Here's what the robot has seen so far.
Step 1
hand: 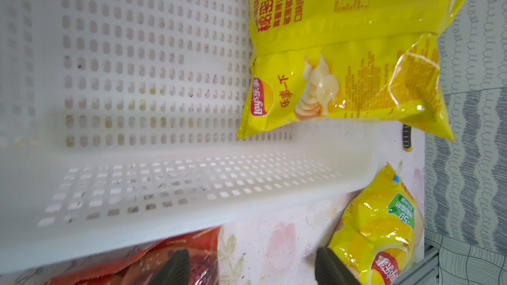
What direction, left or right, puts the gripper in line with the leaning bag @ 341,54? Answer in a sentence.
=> I'd say right.
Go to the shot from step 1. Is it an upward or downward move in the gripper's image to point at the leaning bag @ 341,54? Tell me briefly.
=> Up, in the image.
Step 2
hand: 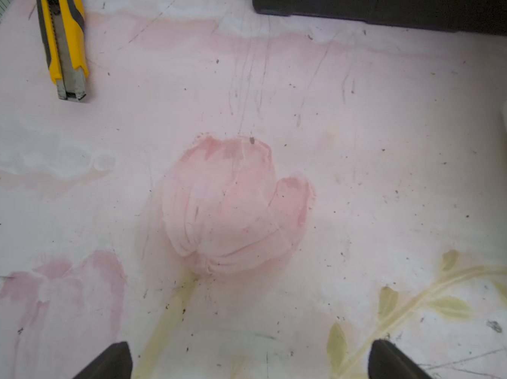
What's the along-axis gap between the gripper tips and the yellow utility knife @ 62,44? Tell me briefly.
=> Something like 19.8 centimetres.
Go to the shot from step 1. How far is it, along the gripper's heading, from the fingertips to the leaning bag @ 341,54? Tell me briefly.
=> 13.9 centimetres more.
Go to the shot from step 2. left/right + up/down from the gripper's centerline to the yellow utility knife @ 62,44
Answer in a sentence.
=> You'd go 16.4 centimetres left and 11.2 centimetres up.
